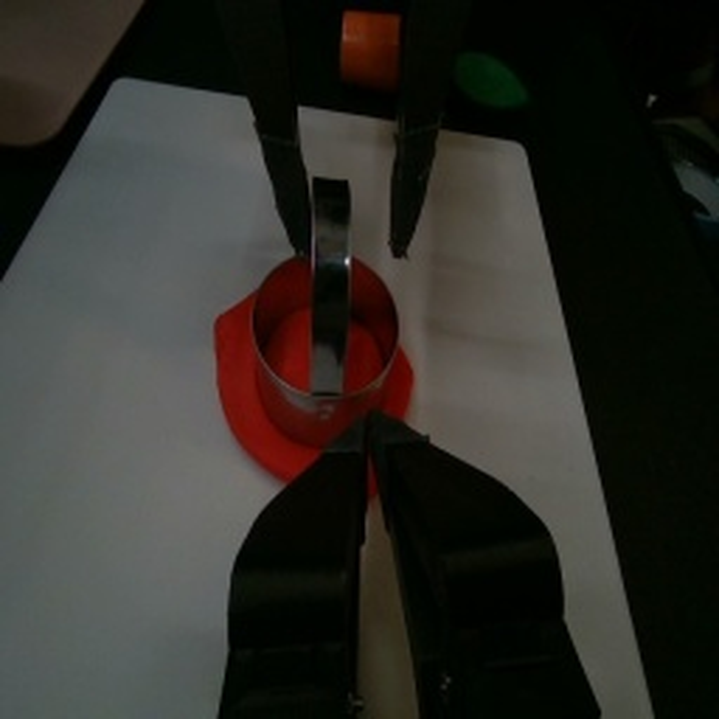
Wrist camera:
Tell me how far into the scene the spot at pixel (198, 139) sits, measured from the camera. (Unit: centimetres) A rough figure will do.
26
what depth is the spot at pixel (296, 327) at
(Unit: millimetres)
191
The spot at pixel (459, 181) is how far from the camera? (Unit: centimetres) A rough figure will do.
27
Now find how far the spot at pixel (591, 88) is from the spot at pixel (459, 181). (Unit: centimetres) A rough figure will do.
17
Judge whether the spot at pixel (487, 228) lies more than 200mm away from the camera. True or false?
true
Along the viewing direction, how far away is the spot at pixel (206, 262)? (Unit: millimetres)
219
